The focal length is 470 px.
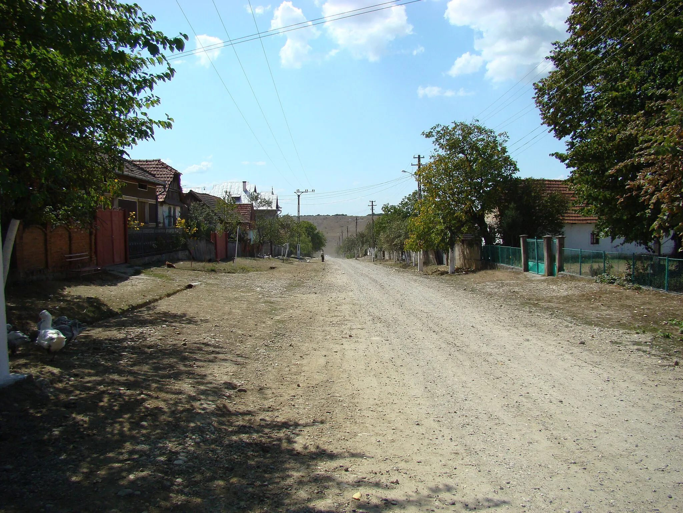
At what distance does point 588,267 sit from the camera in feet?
60.9

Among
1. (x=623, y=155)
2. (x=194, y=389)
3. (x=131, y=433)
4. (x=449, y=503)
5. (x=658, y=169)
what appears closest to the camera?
(x=449, y=503)

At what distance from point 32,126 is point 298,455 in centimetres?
592

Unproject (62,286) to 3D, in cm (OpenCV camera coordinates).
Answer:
(-718, 76, 1202)

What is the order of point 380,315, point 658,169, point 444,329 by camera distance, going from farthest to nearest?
1. point 380,315
2. point 444,329
3. point 658,169

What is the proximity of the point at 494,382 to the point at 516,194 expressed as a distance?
79.9 ft

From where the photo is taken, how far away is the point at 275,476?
407cm

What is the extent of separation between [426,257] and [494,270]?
13711mm

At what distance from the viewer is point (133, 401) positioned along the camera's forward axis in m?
5.47

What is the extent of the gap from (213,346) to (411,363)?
11.8ft

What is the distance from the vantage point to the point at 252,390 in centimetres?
636

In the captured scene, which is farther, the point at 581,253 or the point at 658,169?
the point at 581,253

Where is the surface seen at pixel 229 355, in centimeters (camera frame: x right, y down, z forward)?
(-191, 170, 799)

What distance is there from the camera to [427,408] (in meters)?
5.73

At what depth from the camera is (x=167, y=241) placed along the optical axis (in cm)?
2508

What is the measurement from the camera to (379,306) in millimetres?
14336

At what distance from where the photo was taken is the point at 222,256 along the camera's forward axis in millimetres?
36594

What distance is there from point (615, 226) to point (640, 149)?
3731 mm

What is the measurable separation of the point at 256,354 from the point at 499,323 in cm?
619

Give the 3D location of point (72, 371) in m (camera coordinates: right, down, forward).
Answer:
(-3.60, 1.54, 6.24)

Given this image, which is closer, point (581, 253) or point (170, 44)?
point (170, 44)

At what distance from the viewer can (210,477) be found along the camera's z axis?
3965 millimetres

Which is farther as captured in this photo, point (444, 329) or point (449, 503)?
point (444, 329)
